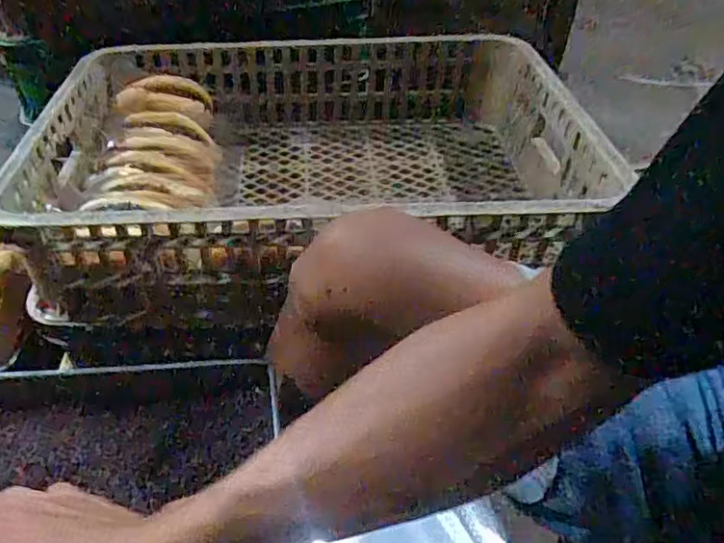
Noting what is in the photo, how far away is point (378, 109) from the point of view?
2.835ft

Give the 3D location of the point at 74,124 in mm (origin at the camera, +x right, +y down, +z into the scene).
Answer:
(-347, -179, 668)

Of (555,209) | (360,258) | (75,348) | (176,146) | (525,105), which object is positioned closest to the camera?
(360,258)

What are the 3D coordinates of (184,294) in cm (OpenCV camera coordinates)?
(-17.6, 2.1, 56.8)

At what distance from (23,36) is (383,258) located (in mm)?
753

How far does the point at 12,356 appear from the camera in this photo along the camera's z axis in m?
0.683

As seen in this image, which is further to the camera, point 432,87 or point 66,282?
point 432,87

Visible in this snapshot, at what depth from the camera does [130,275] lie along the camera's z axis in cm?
55.4

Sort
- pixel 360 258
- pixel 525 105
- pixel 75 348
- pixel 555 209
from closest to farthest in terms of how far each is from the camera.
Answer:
pixel 360 258
pixel 555 209
pixel 75 348
pixel 525 105

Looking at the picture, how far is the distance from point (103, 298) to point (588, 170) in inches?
20.03

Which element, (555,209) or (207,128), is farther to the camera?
(207,128)

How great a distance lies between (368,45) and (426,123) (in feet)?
0.494

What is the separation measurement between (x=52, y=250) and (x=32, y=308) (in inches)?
3.54

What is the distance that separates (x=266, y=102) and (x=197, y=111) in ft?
0.415

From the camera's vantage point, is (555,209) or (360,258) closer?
(360,258)

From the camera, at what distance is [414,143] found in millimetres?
874

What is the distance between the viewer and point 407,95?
0.852m

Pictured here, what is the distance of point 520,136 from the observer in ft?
2.645

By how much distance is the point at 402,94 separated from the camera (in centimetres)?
85.0

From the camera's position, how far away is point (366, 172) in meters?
0.799

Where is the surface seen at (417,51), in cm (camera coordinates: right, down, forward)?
(7.3, -29.9, 79.5)

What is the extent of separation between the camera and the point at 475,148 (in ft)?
2.804

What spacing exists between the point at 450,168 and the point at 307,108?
234mm
